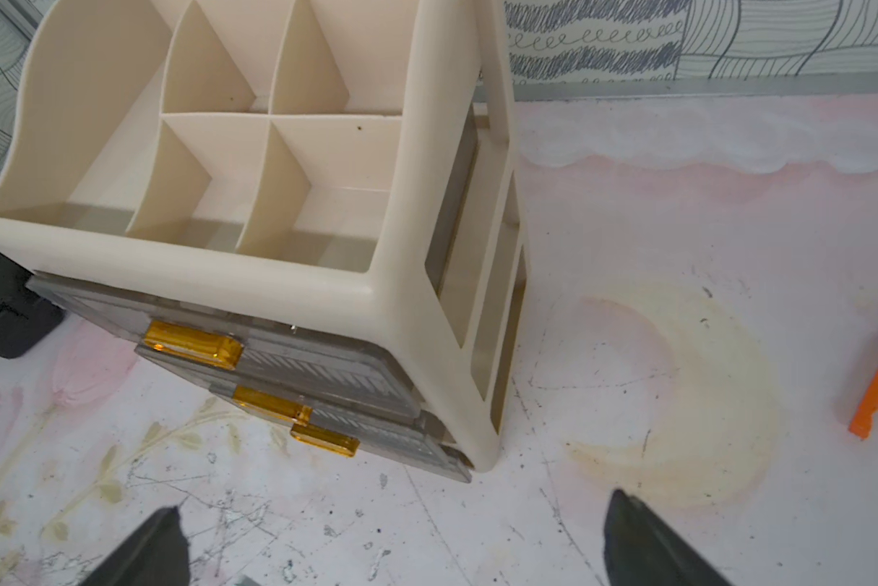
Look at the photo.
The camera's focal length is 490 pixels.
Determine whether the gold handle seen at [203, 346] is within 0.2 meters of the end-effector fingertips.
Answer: yes
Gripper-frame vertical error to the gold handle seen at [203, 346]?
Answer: down by 0.030 meters
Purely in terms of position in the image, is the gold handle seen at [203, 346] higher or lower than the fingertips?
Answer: higher
